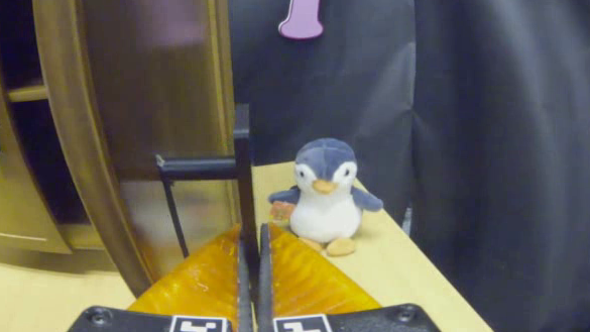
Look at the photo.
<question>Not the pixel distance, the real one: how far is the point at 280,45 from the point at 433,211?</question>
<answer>73.9cm</answer>
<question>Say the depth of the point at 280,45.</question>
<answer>82.8cm</answer>
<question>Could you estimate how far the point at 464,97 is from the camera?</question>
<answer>72.7cm</answer>
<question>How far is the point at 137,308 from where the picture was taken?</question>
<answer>8.3cm</answer>
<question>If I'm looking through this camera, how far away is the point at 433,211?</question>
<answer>95.9cm</answer>
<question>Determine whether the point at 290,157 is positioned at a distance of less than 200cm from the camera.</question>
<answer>yes</answer>
